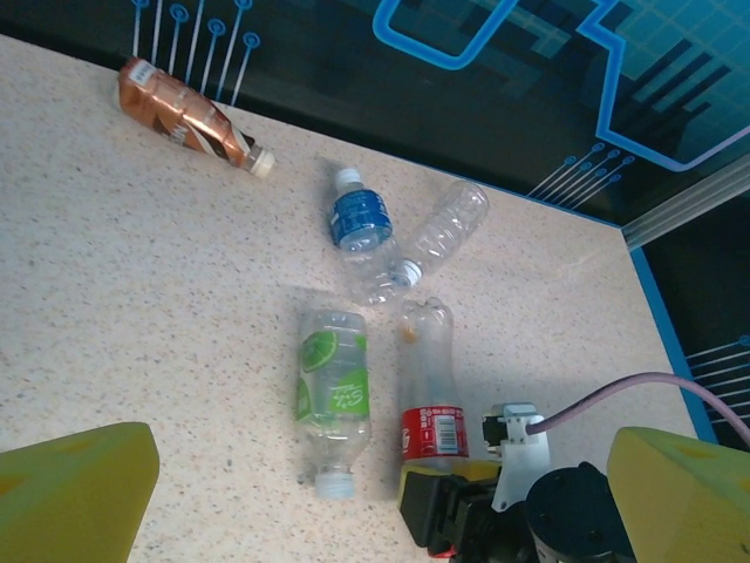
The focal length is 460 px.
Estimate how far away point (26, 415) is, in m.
0.330
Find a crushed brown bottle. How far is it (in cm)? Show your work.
Location: (182, 114)
Edge pixels: (182, 143), (208, 100)
Size in the image = sqrt((208 - 182)^2 + (143 - 100)^2) = 50 px
True size: about 5.1 cm
Depth = focal length * true size / size in the image = 460 * 5.1 / 50 = 46.9 cm
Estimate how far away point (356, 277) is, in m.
0.522
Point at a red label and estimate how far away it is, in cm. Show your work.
Location: (433, 413)
Edge pixels: (402, 434), (464, 430)
Size in the image = sqrt((464 - 402)^2 + (434 - 430)^2) = 62 px
True size: about 5.8 cm
Depth = focal length * true size / size in the image = 460 * 5.8 / 62 = 43.0 cm
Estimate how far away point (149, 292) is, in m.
0.409
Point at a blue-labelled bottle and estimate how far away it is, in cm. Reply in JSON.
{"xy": [358, 221], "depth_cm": 49.0}
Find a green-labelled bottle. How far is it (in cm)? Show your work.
Location: (332, 382)
Edge pixels: (333, 310), (333, 497)
Size in the image = 497 - 310 = 187 px
True size: about 15.9 cm
Depth = focal length * true size / size in the image = 460 * 15.9 / 187 = 39.1 cm
